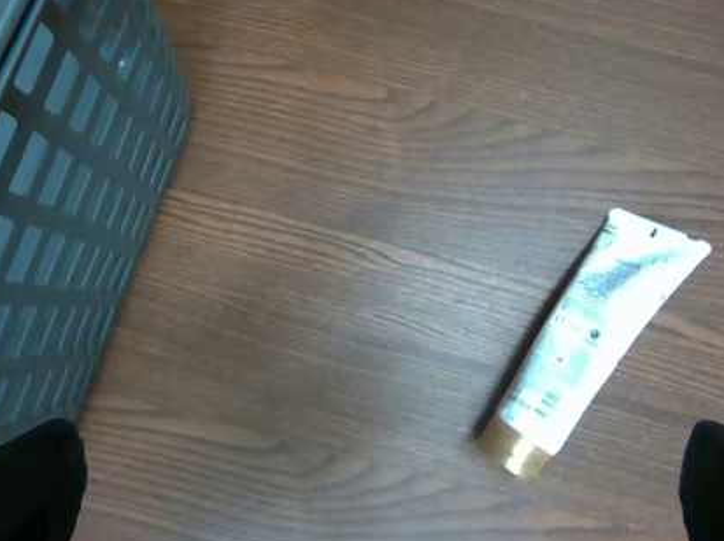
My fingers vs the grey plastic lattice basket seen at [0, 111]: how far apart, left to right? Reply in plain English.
The sideways correction needed to align the end effector with the grey plastic lattice basket is 5.3 inches to the left.
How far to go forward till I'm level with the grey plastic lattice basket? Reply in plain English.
The remaining forward travel before the fingers are even with the grey plastic lattice basket is 5.3 inches.
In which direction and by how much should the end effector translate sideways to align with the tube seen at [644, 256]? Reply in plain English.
Lining my fingers up with the tube seen at [644, 256] takes a sideways move of 7.6 inches to the right.
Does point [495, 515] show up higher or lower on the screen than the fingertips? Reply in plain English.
Point [495, 515] is lower in the shot.
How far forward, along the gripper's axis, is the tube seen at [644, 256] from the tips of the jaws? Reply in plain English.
Along the tool axis, the tube seen at [644, 256] sits beyond the tool tip by 11.7 inches.
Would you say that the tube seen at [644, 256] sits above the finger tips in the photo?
Yes.
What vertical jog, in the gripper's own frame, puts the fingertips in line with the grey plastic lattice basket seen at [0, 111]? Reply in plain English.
The gripper's vertical error to the grey plastic lattice basket seen at [0, 111], expressed in its own frame, is 1.1 inches up.
